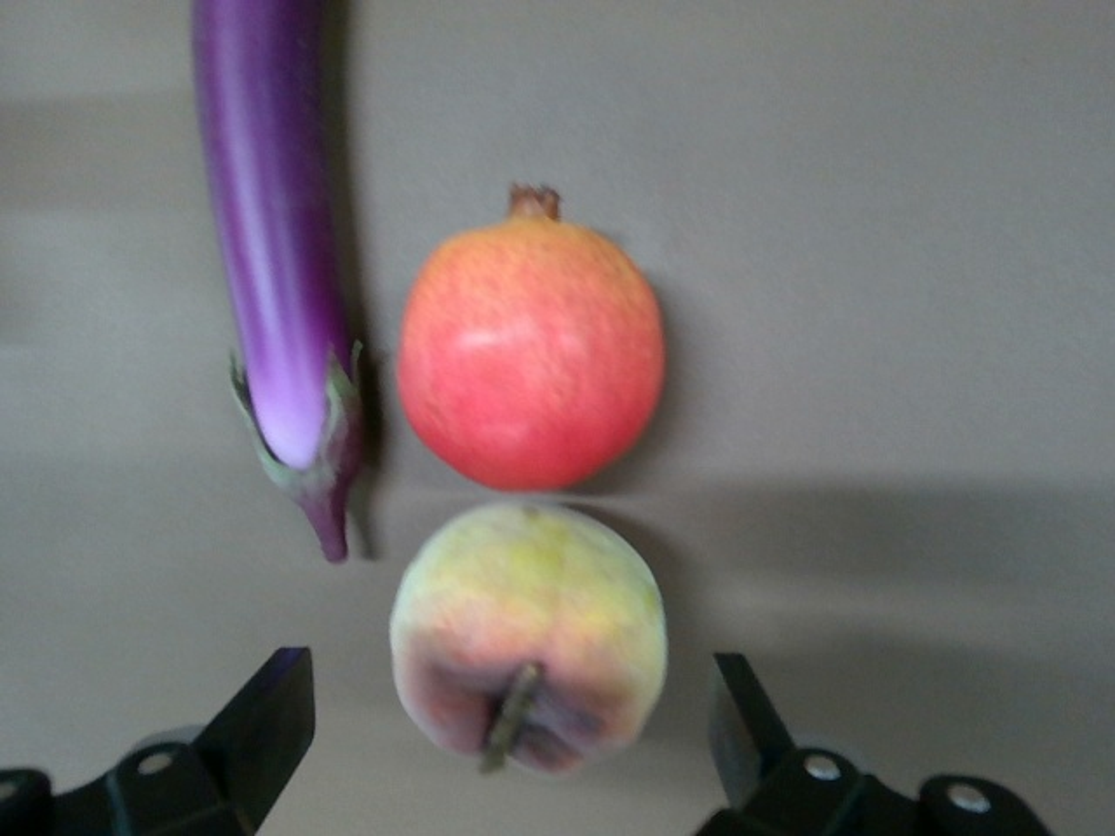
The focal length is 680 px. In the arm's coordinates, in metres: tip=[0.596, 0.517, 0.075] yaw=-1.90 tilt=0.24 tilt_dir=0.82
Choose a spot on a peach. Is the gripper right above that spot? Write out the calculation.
Peach: at (528, 622)
Going straight down, the gripper lands at: (527, 652)
Error right in the picture ≈ 0.001 m
Error up in the picture ≈ 0.008 m
Picture right, in the arm's axes = (cos(yaw), sin(yaw)) = (cos(-1.90), sin(-1.90)) = (-0.323, -0.946)
Picture up, in the arm's axes = (-sin(yaw), cos(yaw)) = (0.946, -0.323)
Move = error right × picture right + error up × picture up = 0.001 × (-0.323, -0.946) + 0.008 × (0.946, -0.323) = (0.007, -0.004) m
Target = tip + move = (0.596, 0.517) + (0.007, -0.004) = (0.603, 0.513) m
Length of the move = √(0.007² + (-0.004)²) = 0.008 m
Lined up (within 0.02 m)? 0.008 < 0.02, so yes
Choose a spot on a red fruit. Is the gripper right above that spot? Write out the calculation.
Red fruit: at (532, 352)
Going straight down, the gripper lands at: (527, 652)
Error right in the picture ≈ 0.004 m
Error up in the picture ≈ 0.076 m
Picture right, in the arm's axes = (cos(yaw), sin(yaw)) = (cos(-1.90), sin(-1.90)) = (-0.323, -0.946)
Picture up, in the arm's axes = (-sin(yaw), cos(yaw)) = (0.946, -0.323)
Move = error right × picture right + error up × picture up = 0.004 × (-0.323, -0.946) + 0.076 × (0.946, -0.323) = (0.071, -0.028) m
Target = tip + move = (0.596, 0.517) + (0.071, -0.028) = (0.667, 0.489) m
Length of the move = √(0.071² + (-0.028)²) = 0.076 m
Lined up (within 0.02 m)? 0.076 ≥ 0.02, so no
